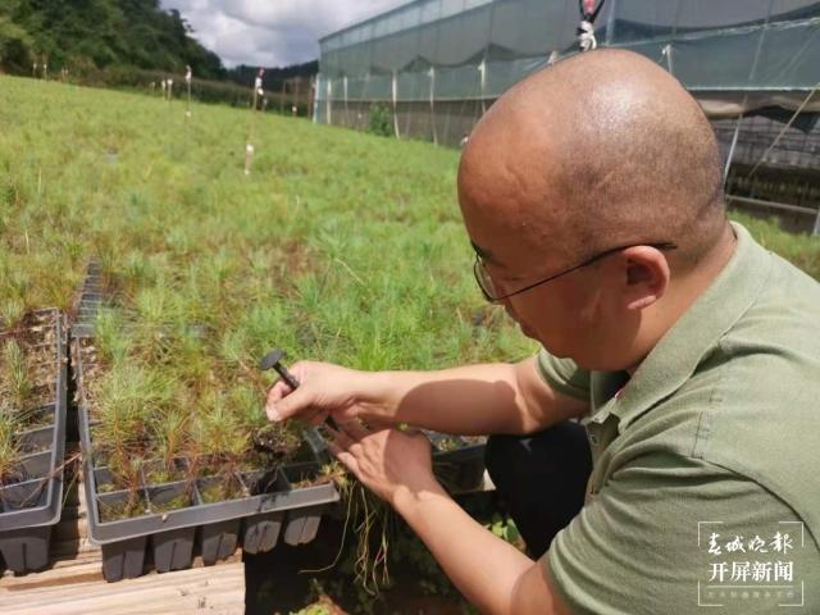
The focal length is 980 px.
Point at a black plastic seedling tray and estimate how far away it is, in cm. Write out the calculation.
Pixel: (199, 516)
Edge pixels: (89, 509), (329, 509)
Apparent span = 329 - 89 = 240 px
Real span ≈ 24.0 cm
Distance = focal length * real span / apparent span = 980 * 24.0 / 240 = 98.0 cm
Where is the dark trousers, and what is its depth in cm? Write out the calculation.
Pixel: (541, 479)
Edge pixels: (533, 556), (546, 429)
Apparent span = sqrt((546 - 533)^2 + (556 - 429)^2) = 128 px
Real span ≈ 13.3 cm
Distance = focal length * real span / apparent span = 980 * 13.3 / 128 = 101.8 cm
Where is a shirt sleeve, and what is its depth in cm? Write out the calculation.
Pixel: (564, 376)
Edge pixels: (537, 356), (588, 393)
Apparent span = sqrt((588 - 537)^2 + (393 - 356)^2) = 63 px
Real span ≈ 6.3 cm
Distance = focal length * real span / apparent span = 980 * 6.3 / 63 = 98.0 cm
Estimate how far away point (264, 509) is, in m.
0.975
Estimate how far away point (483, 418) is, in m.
1.011
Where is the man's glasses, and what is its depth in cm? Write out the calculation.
Pixel: (496, 296)
Edge pixels: (478, 286), (675, 245)
Apparent span = sqrt((675 - 478)^2 + (286 - 245)^2) = 201 px
Real span ≈ 16.4 cm
Distance = focal length * real span / apparent span = 980 * 16.4 / 201 = 80.0 cm
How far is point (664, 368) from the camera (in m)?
0.738
